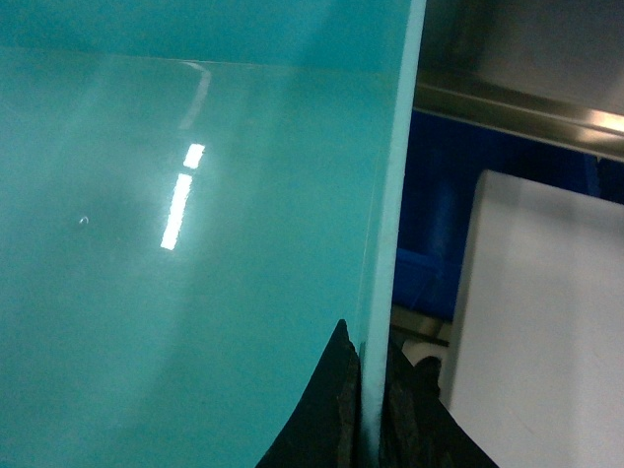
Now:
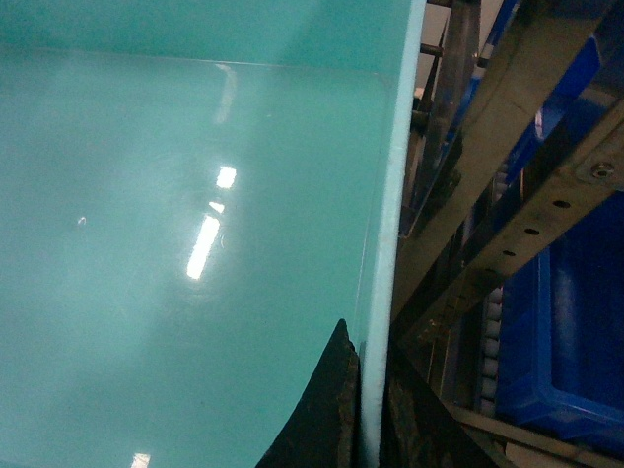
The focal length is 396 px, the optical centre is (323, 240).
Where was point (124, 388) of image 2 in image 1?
out of view
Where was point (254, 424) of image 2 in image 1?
[21, 200]
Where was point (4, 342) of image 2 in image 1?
out of view
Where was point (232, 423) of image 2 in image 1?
[4, 200]
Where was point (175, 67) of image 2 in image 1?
out of view
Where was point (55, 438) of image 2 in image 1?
out of view
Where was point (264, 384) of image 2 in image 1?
[35, 175]
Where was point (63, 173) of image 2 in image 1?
out of view
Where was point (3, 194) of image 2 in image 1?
out of view
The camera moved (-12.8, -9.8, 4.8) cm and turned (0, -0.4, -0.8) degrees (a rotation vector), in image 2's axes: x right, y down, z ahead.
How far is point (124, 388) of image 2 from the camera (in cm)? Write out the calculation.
In image 1: out of view, so can't triangulate
Depth ≈ 16.8 cm
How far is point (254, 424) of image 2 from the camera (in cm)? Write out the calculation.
In image 1: (21, 200)
Lens distortion: small
Without the rotation = (21, 200) rotated by (0, 0.4, 0.8) degrees = (26, 196)
Shift in x = 26 - 254 = -228 px
Pixels from centre = 26 - 323 = -297 px
Depth = (focal length · move right - pixels from centre · move ahead) / shift = (396 · (-12.8) - (-297) · 4.8) / (-228) = (-5068.8 - (-1425.6)) / (-228) = -3643.2 / (-228) = 16.0 cm
